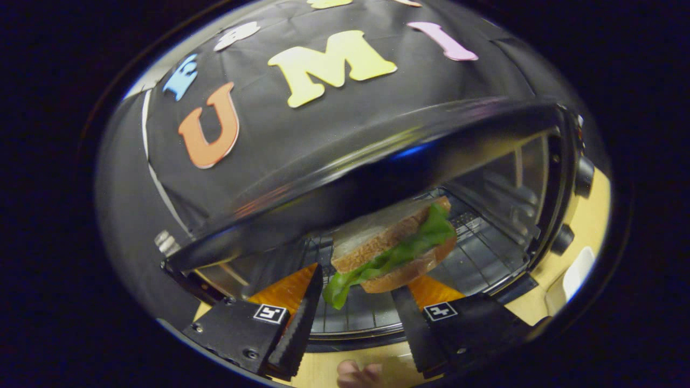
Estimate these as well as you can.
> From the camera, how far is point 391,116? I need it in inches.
Close to 17.5 in.
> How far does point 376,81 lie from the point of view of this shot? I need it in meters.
The depth is 0.394 m.
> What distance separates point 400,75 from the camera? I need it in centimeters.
Point 400,75 sits about 38.7 cm away.
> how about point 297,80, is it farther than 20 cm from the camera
Yes
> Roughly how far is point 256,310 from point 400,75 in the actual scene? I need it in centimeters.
Around 63.2 cm.
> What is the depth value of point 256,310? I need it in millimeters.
64 mm, roughly.
